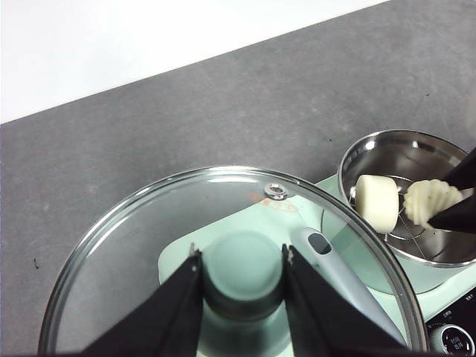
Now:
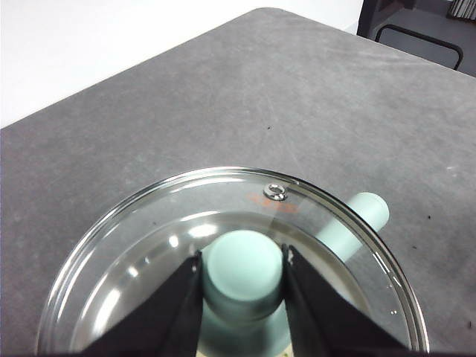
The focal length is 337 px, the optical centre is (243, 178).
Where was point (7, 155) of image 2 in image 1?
[233, 72]
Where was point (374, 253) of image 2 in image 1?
moved
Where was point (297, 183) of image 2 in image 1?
moved
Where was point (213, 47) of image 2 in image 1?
[389, 17]
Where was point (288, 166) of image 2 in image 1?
[438, 128]
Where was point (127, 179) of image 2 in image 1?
[313, 108]
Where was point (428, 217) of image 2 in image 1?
out of view
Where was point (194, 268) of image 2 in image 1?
on the gripper
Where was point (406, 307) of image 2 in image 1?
moved
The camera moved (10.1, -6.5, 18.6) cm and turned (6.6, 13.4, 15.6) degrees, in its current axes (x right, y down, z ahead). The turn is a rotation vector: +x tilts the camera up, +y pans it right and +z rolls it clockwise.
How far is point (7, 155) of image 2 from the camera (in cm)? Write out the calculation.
In image 1: (233, 72)
Lens distortion: small
With the camera's turn undone = (233, 72) rotated by (-6.6, -13.4, -15.6) degrees = (131, 127)
Shift in x = 131 - 7 = 124 px
Pixels from centre = 131 - 243 = -112 px
Depth = (focal length * move right - pixels from centre * move ahead) / shift = (337 * 10.1 - (-112) * 18.6) / 124 = (3403.7 - (-2083.2)) / 124 = 5486.9 / 124 = 44.2 cm
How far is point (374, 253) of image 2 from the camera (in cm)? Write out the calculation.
In image 1: it moved, so can't triangulate
Depth by eye ≈ 17.0 cm
